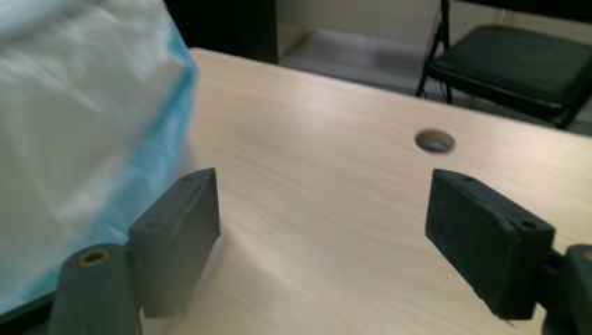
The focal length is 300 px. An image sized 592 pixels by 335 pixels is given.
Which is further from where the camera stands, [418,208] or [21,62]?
[418,208]

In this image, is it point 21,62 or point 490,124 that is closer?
point 21,62

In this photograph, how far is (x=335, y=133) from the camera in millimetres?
425

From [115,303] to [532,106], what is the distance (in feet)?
3.463

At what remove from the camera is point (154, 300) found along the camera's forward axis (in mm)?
69

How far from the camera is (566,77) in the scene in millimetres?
841

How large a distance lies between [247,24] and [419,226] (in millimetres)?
1372

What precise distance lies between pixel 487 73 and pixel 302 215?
2.829 feet

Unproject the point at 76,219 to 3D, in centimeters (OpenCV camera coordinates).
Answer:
(-9.7, 2.3, 13.3)

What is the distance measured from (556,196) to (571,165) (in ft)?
0.191

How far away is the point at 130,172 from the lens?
5.96 inches

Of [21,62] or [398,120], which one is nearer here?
[21,62]

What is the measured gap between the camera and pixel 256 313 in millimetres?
269

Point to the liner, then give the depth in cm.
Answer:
[84, 126], 13.0 cm

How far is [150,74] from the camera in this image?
0.152m

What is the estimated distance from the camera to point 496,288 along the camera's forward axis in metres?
0.070

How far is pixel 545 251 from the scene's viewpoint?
0.211 ft

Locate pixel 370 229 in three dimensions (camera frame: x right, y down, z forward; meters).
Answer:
(0.078, 0.065, 0.315)
